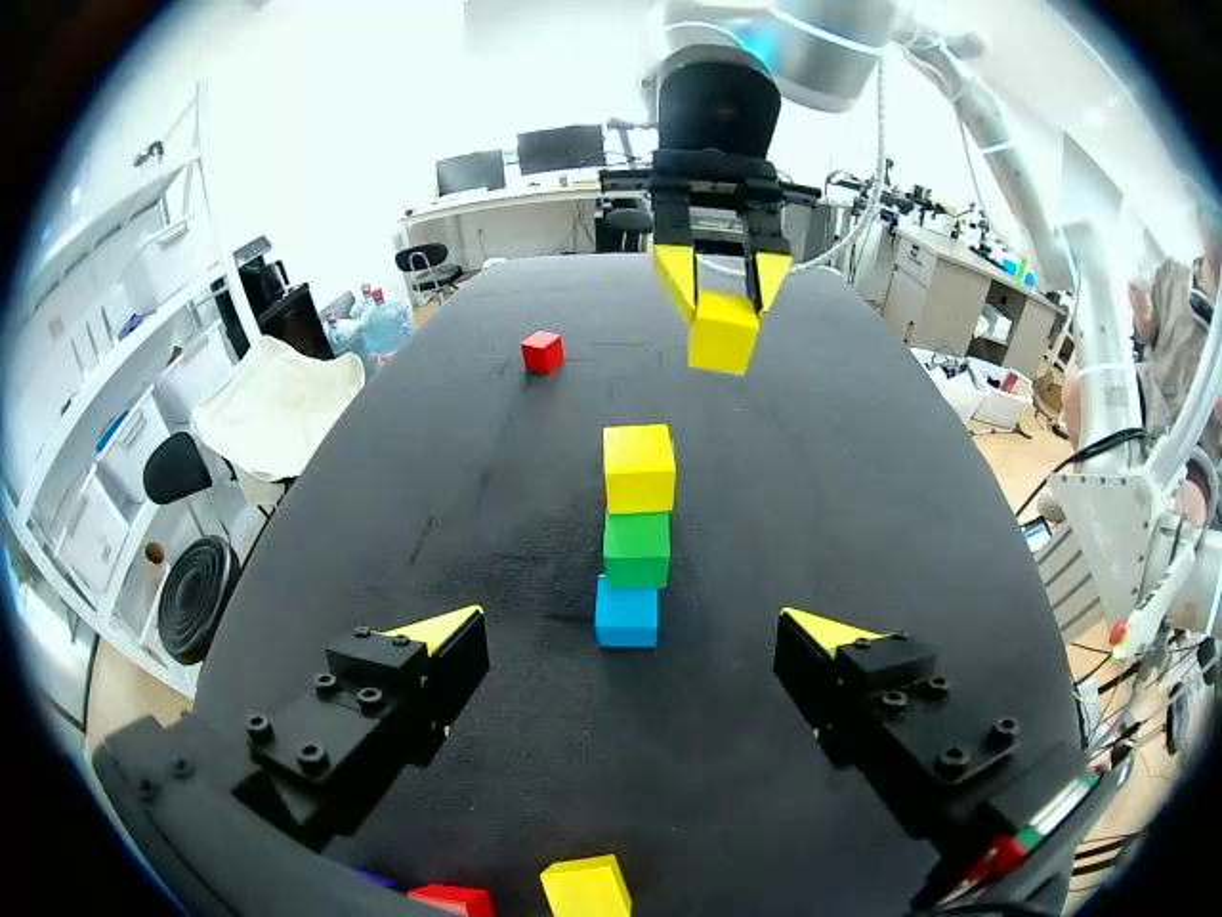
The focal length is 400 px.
Is the end blue cube located at (625,612) too wide to fit between gripper fingers that open to 1 centimeter?
Yep.
With the plain yellow cube located at (638,453) as the reference, is the end blue cube located at (625,612) down or up on screen?
down
Does the plain yellow cube located at (638,453) have a width below 1 centimeter?
Nope.
How must the green cube located at (634,539) translate in the camera frame (left/right, up/down, forward/back) to arrive where the plain yellow cube located at (638,453) is? Measure in cm. Use signs: + is left and up and forward.
(-0.2, +4.0, -0.3)
In terms of width, is the green cube located at (634,539) smaller than 4 centimeters?
Yep.
